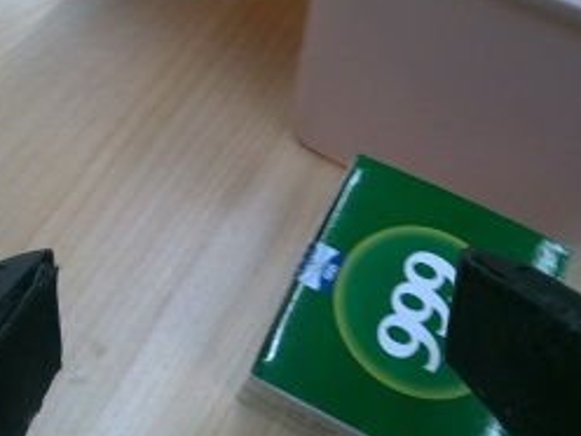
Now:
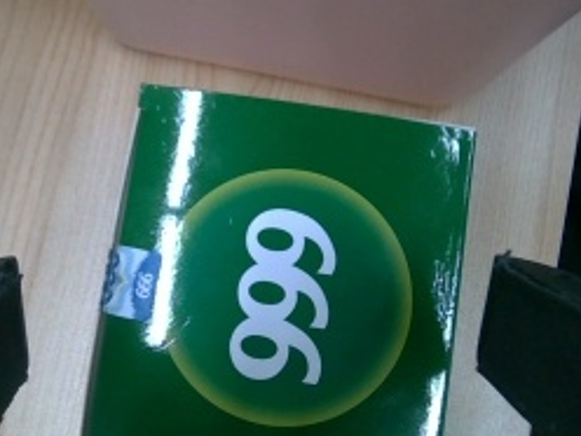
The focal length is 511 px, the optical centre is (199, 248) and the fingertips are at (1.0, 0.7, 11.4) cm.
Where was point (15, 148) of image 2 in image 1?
[198, 185]
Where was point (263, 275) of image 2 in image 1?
[411, 290]
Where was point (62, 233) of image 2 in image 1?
[217, 250]
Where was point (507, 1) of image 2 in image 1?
out of view
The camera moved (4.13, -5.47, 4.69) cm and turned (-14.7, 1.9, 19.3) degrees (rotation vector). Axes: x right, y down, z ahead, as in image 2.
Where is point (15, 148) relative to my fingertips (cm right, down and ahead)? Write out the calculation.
Match in image 1: (198, 185)
Lens distortion: small
Corrected for the turn = (198, 185) rotated by (14.7, -1.9, -19.3) degrees = (135, 54)
Shift in x = 135 - 15 = 120 px
Pixels from centre = 135 - 199 = -64 px
Depth = (focal length * move right - pixels from centre * move ahead) / shift = (511 * 4.13 - (-64) * 4.69) / 120 = (2110.43 - (-300.16)) / 120 = 2410.59 / 120 = 20.1 cm
Right of the camera = (x - centre x) * depth / focal length = (15 - 199) * 20.1 / 511 = -7.2 cm
Down from the camera = (y - centre y) * depth / focal length = (148 - 248) * 20.1 / 511 = -3.9 cm
From the fingertips = (right, down, depth) - fingertips = (-7.2, -3.9, 20.1) - (1.0, 0.7, 11.4) = (-8.2, -4.6, 8.7) cm
Would the fingertips close on that exact spot? no
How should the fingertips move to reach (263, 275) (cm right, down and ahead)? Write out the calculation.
Match in image 1: (411, 290)
Lens distortion: small
Corrected for the turn = (411, 290) rotated by (14.7, -1.9, -19.3) degrees = (377, 89)
Shift in y = 89 - 275 = -186 px
Pixels from centre = 89 - 248 = -159 px
Depth = (focal length * move down - pixels from centre * move ahead) / shift = (511 * (-5.47) - (-159) * 4.69) / (-186) = (-2795.17 - (-745.71)) / (-186) = -2049.46 / (-186) = 11.0 cm
Right of the camera = (x - centre x) * depth / focal length = (263 - 199) * 11.0 / 511 = 1.4 cm
Down from the camera = (y - centre y) * depth / focal length = (275 - 248) * 11.0 / 511 = 0.6 cm
From the fingertips = (right, down, depth) - fingertips = (1.4, 0.6, 11.0) - (1.0, 0.7, 11.4) = (0.4, -0.1, -0.4) cm
Would the fingertips close on that exact spot? yes
